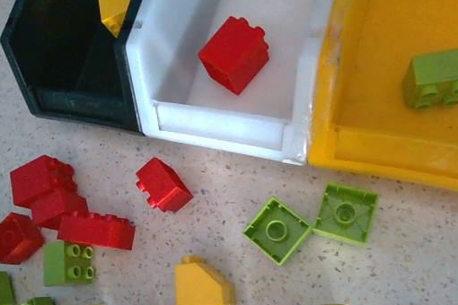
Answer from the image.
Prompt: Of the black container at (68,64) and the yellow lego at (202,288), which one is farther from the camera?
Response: My answer is the black container.

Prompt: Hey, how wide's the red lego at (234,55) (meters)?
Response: I'd put it at 0.050 m.

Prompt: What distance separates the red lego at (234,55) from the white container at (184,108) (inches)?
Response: Somewhere around 2.1 in.

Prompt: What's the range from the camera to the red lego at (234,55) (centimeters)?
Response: Approximately 24.7 cm.

